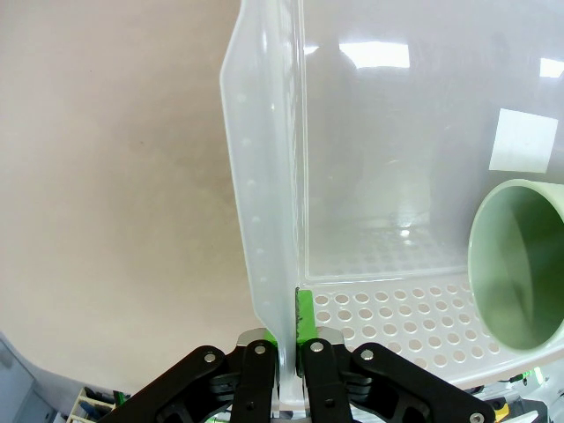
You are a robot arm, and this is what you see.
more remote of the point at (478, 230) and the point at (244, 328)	point at (244, 328)
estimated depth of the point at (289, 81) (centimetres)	14.4
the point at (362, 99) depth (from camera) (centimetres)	15.1
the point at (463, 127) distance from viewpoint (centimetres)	15.5
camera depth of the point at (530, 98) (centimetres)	13.7
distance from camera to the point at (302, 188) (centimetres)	17.7
